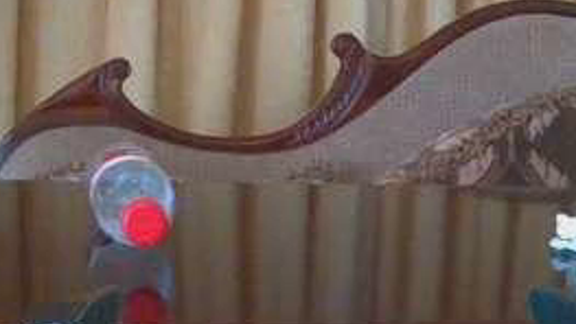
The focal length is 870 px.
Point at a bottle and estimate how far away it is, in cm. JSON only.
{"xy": [132, 191], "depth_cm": 65.0}
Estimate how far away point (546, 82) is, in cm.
211.5
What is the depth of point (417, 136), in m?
2.072
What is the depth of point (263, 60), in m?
2.643
